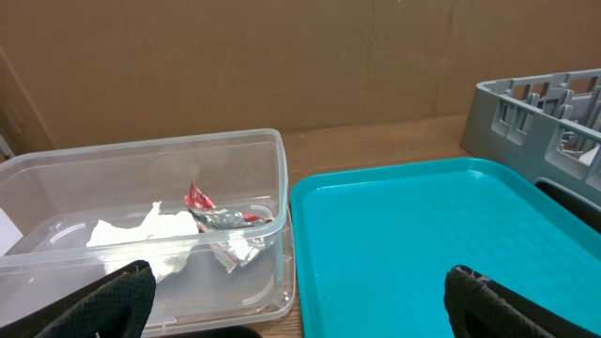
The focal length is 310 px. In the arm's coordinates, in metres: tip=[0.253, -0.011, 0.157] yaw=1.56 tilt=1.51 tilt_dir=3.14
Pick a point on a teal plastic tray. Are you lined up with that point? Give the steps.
Teal plastic tray: pixel (397, 222)
Spot straight below the gripper: below the image
Offset right in the image ≈ 0.103 m
Offset up in the image ≈ 0.216 m
Image right, in the arm's axes = (cos(yaw), sin(yaw)) = (cos(1.56), sin(1.56)) = (0.011, 1.000)
Image up, in the arm's axes = (-sin(yaw), cos(yaw)) = (-1.000, 0.011)
Move = offset right * image right + offset up * image up = 0.103 * (0.011, 1.000) + 0.216 * (-1.000, 0.011) = (-0.215, 0.105) m
New position = tip + move = (0.253, -0.011) + (-0.215, 0.105) = (0.038, 0.094) m
Distance to move = sqrt((-0.215)^2 + 0.105^2) = 0.239 m
Lined up (within 0.02 m)? 0.239 >= 0.02, so no
